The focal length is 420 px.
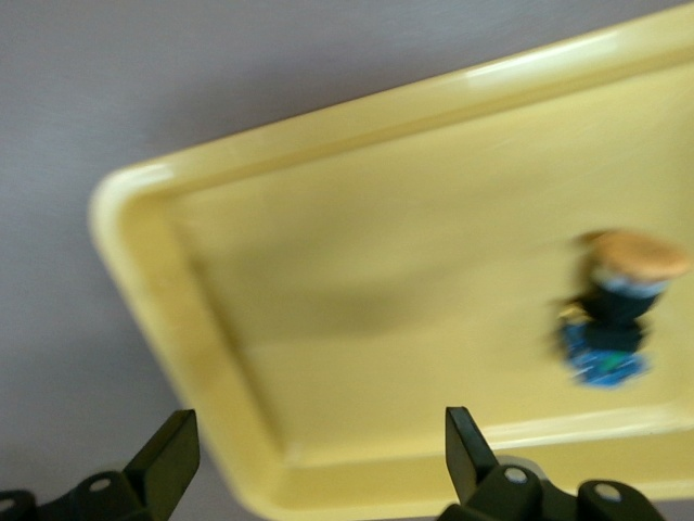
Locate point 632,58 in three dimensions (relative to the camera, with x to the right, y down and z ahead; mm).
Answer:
(111, -80, 163)

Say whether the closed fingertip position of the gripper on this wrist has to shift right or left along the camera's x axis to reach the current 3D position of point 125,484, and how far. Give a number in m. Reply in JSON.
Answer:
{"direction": "left", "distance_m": 0.045}

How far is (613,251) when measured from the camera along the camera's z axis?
0.202 meters

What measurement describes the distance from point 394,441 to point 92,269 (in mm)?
228

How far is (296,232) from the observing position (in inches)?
9.11

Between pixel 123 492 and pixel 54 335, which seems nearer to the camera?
pixel 123 492

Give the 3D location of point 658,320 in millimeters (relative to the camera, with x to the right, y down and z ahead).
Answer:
(172, 33, 231)

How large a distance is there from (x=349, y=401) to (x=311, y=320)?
0.220 ft

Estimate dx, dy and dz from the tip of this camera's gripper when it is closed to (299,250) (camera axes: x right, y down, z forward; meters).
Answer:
(-0.017, -0.067, 0.072)

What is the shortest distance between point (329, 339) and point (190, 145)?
136mm

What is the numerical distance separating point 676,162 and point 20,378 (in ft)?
1.420

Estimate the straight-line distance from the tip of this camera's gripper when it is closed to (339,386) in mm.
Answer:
115

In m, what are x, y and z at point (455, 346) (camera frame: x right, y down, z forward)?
(0.064, 0.051, 0.253)

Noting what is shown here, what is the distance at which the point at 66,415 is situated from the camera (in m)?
0.320

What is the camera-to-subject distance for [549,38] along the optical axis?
178 mm

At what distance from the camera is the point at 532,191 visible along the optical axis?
207 millimetres

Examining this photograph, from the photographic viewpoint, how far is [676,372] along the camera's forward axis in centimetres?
24.4

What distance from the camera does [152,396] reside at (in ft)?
0.985

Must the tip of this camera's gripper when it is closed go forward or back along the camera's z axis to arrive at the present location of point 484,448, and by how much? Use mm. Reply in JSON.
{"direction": "back", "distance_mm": 46}

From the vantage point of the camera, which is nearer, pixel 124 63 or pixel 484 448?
pixel 484 448

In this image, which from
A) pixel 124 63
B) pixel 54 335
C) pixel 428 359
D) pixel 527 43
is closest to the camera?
pixel 527 43

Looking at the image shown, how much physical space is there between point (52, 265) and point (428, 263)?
231 mm

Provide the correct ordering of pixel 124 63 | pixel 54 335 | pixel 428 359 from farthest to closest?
pixel 54 335 > pixel 428 359 > pixel 124 63

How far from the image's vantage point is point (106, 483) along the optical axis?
0.103m

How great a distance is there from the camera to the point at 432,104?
176 millimetres

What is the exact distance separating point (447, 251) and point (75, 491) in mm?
183
